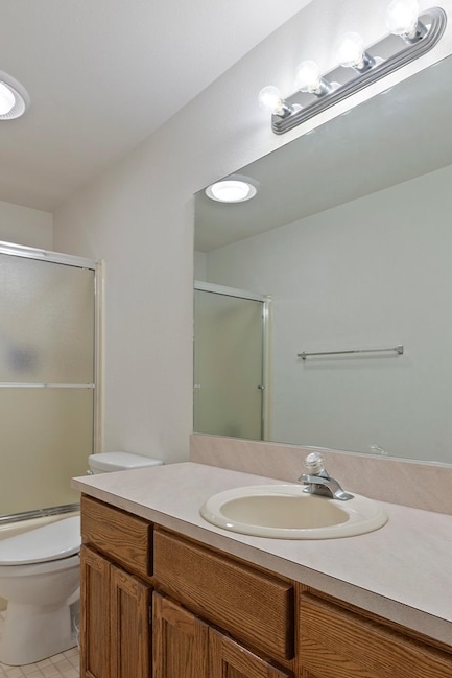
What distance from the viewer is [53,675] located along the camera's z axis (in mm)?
1670

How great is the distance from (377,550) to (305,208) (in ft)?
3.70

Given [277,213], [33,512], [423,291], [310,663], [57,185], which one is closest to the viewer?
[310,663]

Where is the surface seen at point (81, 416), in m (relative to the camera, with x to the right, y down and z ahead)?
(-0.87, 0.48, 2.70)

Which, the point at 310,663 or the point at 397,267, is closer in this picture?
the point at 310,663

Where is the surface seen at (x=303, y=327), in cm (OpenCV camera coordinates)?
(26, -3, 158)

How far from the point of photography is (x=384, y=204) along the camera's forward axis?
1.39m

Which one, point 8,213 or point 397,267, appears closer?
point 397,267

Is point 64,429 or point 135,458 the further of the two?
point 64,429

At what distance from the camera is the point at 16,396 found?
2518mm

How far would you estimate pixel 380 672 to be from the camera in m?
0.66

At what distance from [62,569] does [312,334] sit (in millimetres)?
1362

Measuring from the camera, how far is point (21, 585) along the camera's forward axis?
5.63 ft

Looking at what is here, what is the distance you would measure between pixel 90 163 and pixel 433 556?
8.49 feet

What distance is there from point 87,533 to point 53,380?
4.42 ft

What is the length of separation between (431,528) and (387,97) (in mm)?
1167

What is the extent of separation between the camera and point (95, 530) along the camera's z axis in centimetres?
143

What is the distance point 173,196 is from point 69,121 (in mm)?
646

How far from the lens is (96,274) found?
2759 millimetres

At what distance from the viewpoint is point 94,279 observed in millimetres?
2769

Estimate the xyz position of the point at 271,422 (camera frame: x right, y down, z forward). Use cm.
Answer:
(17, 31, 163)

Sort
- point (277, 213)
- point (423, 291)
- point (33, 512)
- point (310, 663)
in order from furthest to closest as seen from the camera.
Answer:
1. point (33, 512)
2. point (277, 213)
3. point (423, 291)
4. point (310, 663)

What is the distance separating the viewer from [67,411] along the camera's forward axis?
8.76 ft
